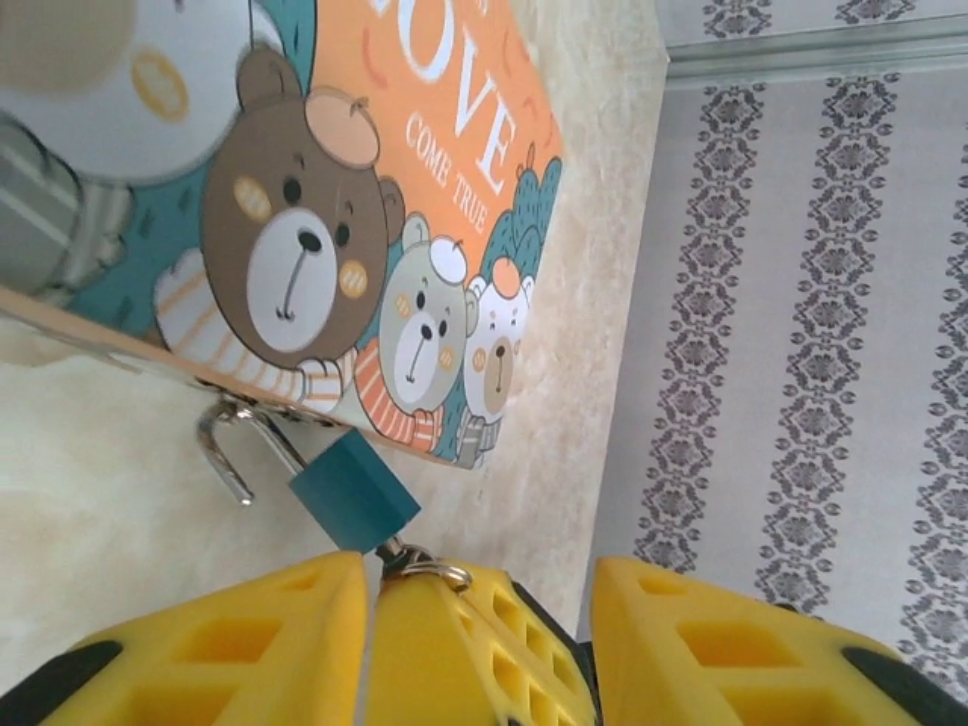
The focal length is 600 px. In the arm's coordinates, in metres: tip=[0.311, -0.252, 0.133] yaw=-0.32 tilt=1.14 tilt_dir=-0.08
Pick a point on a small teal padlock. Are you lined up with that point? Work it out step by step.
Small teal padlock: pixel (351, 492)
Going straight down, the gripper lands at: (42, 459)
Gap right in the picture ≈ 0.022 m
Gap up in the picture ≈ -0.001 m
Picture right, in the arm's axes = (cos(yaw), sin(yaw)) = (cos(-0.32), sin(-0.32)) = (0.949, -0.315)
Picture up, in the arm's axes = (-sin(yaw), cos(yaw)) = (0.315, 0.949)
Move = gap right · picture right + gap up · picture up = 0.022 · (0.949, -0.315) + (-0.001) · (0.315, 0.949) = (0.021, -0.008) m
New position = tip + move = (0.311, -0.252) + (0.021, -0.008) = (0.332, -0.260) m
Length of the move = √(0.021² + (-0.008)²) = 0.022 m
Lined up (within 0.02 m)? 0.022 ≥ 0.02, so no
